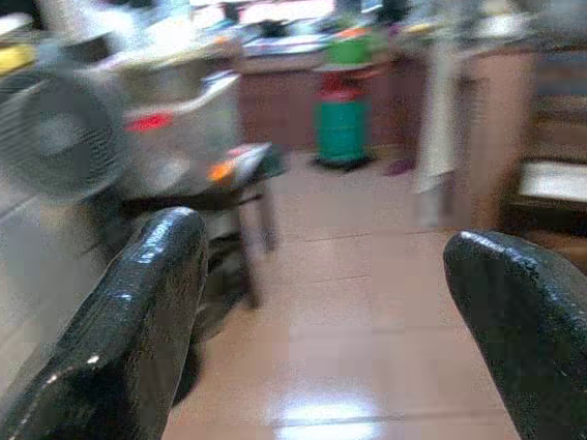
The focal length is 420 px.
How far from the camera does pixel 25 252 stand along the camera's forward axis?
96.9 centimetres

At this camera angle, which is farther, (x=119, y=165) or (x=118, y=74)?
(x=118, y=74)

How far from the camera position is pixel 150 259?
7.5cm

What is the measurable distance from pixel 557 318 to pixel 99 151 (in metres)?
0.868

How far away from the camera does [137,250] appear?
0.079 meters

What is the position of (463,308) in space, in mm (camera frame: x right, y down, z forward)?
(40, 21, 98)

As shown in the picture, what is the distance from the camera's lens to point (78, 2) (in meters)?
1.207

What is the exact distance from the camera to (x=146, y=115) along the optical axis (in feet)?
3.274

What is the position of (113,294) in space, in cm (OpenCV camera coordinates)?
(-2.7, 1.1, 6.6)

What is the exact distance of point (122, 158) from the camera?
2.721 ft

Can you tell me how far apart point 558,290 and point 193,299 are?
7.0 cm

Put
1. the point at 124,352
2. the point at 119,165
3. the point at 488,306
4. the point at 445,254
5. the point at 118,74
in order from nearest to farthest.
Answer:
the point at 124,352
the point at 488,306
the point at 445,254
the point at 119,165
the point at 118,74

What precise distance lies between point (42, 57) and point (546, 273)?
47.60 inches

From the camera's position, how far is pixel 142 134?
1016 mm

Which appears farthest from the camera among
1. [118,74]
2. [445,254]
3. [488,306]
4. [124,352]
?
[118,74]

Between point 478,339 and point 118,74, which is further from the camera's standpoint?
point 118,74

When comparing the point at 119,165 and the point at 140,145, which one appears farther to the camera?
the point at 140,145

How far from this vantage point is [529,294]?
0.234ft

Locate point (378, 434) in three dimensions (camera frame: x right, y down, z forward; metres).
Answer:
(0.183, 0.460, 0.913)

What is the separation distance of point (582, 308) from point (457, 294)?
1.51 inches

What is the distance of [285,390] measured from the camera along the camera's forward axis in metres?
1.034

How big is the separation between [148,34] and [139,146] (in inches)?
10.36

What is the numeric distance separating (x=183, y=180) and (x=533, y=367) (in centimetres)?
108.3
